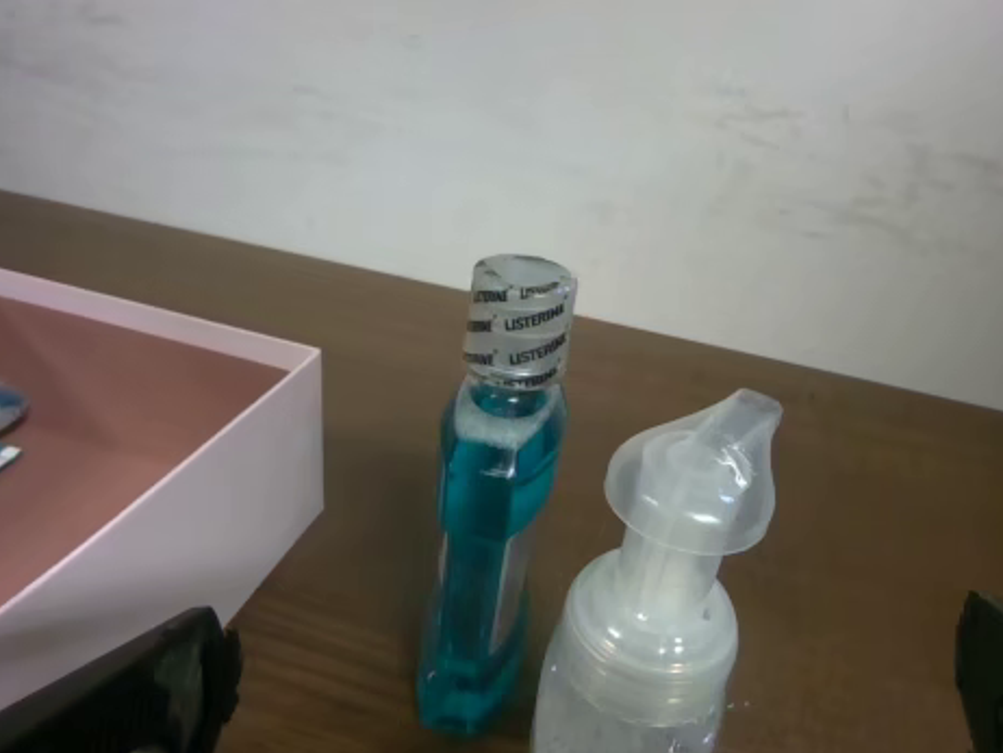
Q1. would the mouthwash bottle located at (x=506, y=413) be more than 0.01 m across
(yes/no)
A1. Yes

